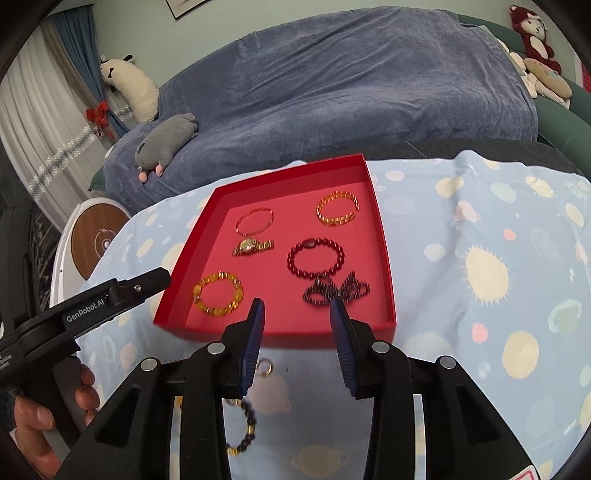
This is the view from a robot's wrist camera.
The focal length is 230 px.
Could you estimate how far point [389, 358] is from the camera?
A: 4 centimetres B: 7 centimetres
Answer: B
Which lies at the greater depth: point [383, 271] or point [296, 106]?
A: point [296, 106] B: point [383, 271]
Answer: A
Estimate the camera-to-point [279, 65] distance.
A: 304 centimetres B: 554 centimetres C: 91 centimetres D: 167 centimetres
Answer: C
